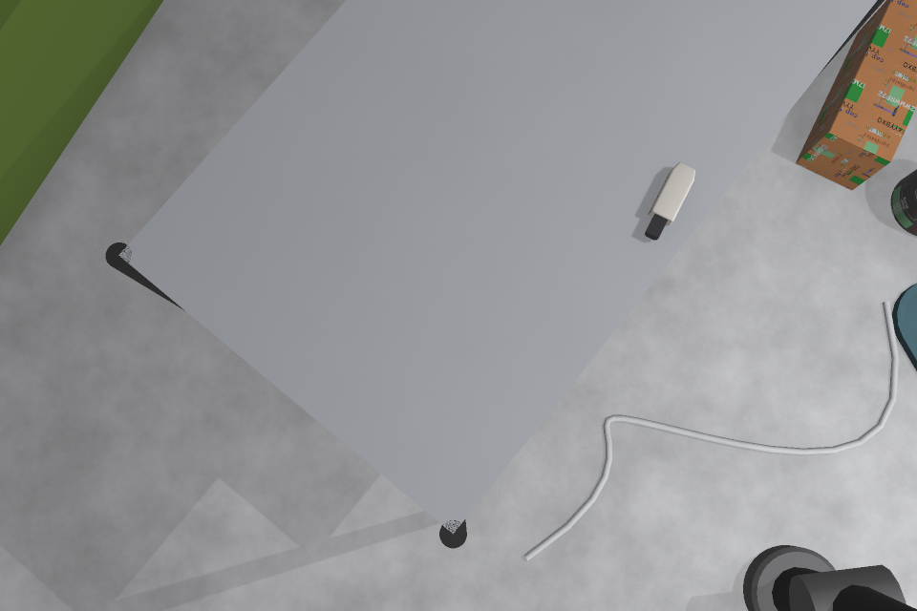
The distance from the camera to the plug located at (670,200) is 55 cm.
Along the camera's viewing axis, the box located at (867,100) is 92 cm out.
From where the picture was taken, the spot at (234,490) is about 95 cm away.
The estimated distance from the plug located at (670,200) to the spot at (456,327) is 14 cm.
